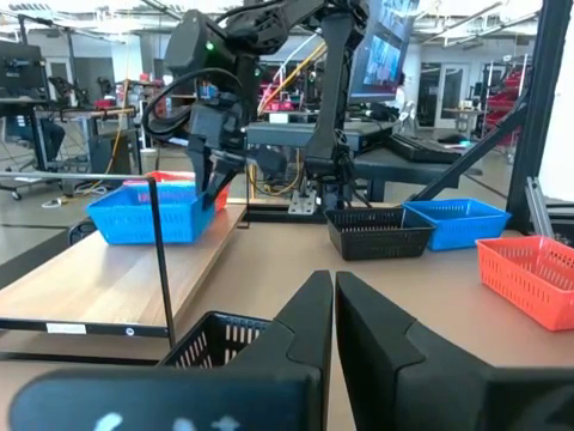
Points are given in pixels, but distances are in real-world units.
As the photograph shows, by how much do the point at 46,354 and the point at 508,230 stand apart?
0.769m

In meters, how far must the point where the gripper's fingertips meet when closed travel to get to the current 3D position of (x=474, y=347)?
0.380

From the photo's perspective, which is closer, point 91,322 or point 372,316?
point 372,316

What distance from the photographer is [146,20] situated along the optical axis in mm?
3515

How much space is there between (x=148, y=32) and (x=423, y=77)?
98.43 inches

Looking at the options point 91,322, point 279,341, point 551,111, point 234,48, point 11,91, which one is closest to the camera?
point 279,341

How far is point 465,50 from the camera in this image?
3.328m

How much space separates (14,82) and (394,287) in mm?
3481

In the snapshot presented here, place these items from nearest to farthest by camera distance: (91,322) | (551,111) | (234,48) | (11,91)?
(91,322) < (234,48) < (551,111) < (11,91)

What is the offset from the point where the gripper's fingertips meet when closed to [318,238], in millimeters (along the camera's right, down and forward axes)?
(45, 23, 602)

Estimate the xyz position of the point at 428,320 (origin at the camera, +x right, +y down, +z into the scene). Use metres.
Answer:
(0.172, 0.127, 0.463)

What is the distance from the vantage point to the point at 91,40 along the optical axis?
3.641 meters

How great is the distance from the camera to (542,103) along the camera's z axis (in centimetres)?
68.7

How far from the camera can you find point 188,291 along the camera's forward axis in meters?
0.439

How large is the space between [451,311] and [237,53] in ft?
1.408

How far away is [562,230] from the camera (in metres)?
0.670

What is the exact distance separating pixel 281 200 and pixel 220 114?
36.2cm

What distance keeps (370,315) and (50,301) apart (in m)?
0.422

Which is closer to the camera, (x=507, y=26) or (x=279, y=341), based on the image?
(x=279, y=341)

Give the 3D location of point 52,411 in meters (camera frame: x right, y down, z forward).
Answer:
(-0.022, 0.018, 0.036)

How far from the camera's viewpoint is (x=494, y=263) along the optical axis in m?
0.522

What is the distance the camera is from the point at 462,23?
3.238 m

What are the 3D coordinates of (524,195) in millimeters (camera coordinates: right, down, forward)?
(455, -38, 723)

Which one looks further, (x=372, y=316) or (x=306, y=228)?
(x=306, y=228)

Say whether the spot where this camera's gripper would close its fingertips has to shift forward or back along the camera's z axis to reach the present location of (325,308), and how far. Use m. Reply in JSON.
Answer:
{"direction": "back", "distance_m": 0.030}

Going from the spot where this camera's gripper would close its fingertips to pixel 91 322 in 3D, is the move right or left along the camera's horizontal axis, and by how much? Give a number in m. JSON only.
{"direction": "left", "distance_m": 0.196}

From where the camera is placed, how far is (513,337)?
16.87 inches
